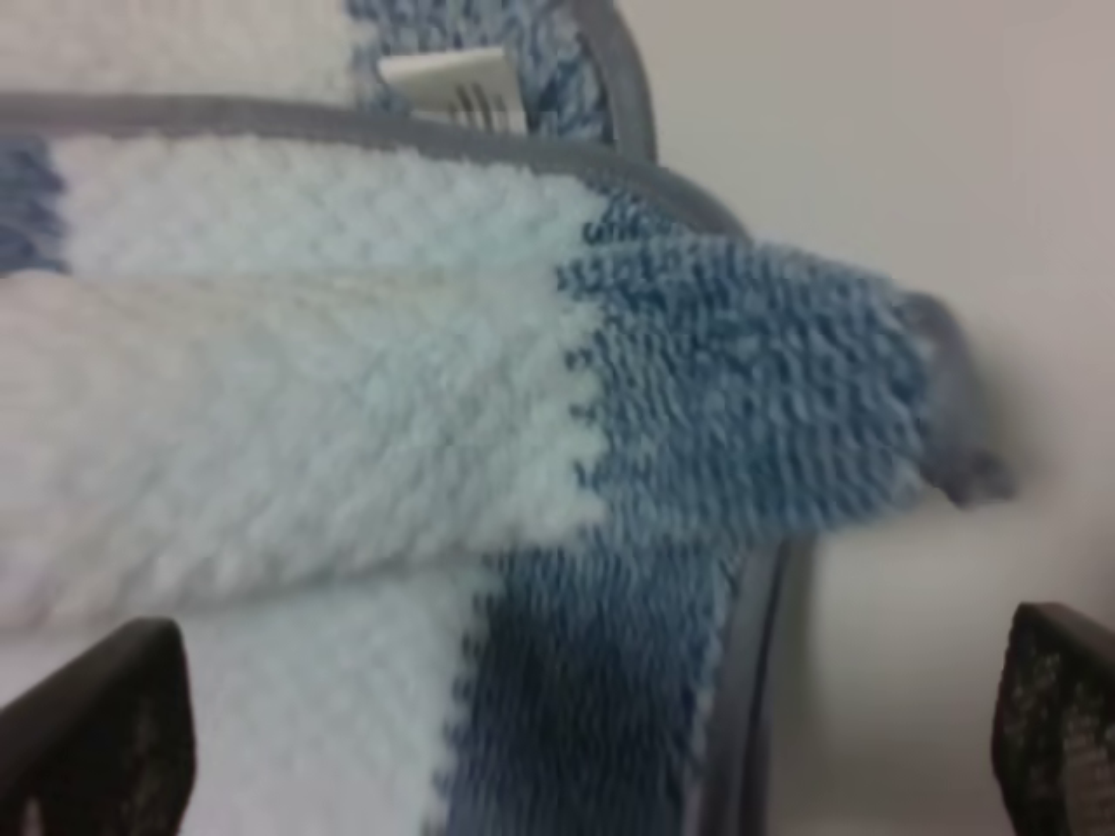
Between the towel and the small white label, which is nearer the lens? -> The towel
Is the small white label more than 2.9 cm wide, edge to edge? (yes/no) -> No
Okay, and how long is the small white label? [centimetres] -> About 1.9 cm
